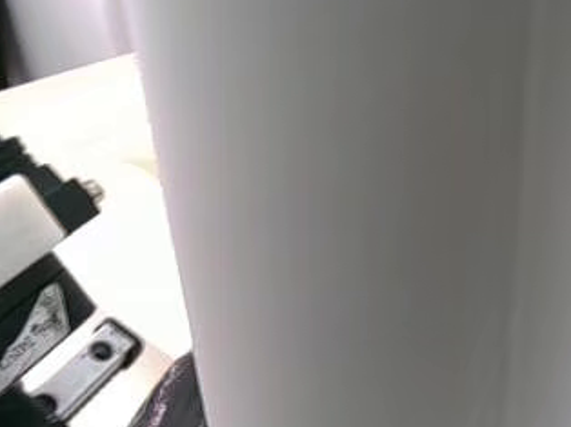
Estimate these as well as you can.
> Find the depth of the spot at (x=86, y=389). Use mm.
~148 millimetres
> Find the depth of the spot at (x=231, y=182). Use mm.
~55 millimetres
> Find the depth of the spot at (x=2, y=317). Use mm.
~126 millimetres
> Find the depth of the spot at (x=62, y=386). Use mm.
~145 millimetres
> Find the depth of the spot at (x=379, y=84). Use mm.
~49 millimetres
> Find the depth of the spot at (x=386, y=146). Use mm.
~50 millimetres
